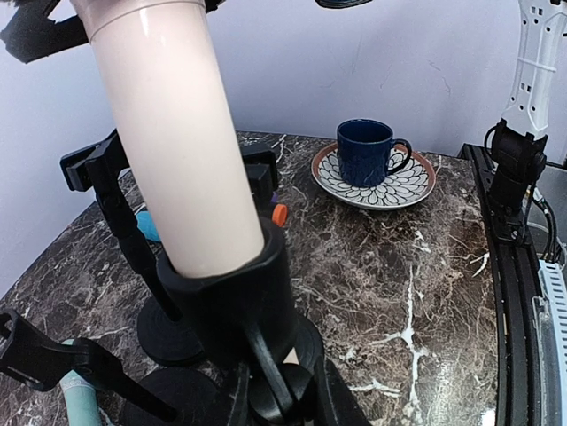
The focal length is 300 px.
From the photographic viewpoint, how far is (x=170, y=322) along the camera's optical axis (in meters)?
0.31

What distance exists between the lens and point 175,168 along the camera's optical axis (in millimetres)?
75

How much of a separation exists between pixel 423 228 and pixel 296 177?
23.7 centimetres

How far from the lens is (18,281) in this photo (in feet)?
1.28

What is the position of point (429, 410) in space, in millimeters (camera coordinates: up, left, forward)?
(-186, -145, 222)

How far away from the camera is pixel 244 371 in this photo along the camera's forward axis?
0.08 m

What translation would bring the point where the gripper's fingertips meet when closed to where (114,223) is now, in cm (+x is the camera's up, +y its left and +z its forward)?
(4.7, 12.8, 12.2)

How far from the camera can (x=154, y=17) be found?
0.198 feet

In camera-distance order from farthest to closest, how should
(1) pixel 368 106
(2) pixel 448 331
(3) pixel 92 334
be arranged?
1. (1) pixel 368 106
2. (3) pixel 92 334
3. (2) pixel 448 331

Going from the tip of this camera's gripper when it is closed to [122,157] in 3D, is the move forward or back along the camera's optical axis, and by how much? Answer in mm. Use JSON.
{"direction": "forward", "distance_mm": 114}

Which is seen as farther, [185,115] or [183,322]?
[183,322]

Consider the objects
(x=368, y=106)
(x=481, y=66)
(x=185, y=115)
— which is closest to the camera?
(x=185, y=115)

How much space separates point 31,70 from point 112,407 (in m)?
0.55

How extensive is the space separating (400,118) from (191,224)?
0.65m

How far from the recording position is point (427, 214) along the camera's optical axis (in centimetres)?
42.9

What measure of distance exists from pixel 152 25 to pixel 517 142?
454mm

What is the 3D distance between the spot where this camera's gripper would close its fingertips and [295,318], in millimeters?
22

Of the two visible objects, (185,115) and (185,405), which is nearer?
(185,115)

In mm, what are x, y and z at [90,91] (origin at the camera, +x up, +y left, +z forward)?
(254, 384, 515)

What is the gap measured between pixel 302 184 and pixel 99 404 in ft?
1.45

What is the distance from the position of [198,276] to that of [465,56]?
0.65 m

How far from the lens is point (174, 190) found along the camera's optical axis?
77mm

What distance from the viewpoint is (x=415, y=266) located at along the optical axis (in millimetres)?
358

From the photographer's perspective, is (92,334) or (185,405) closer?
(185,405)

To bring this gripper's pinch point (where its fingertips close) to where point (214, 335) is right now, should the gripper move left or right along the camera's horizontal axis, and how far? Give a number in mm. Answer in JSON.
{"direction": "left", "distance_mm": 22}

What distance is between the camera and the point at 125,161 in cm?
21.0

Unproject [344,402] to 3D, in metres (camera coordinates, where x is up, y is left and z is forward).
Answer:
(-0.046, -0.017, 0.063)
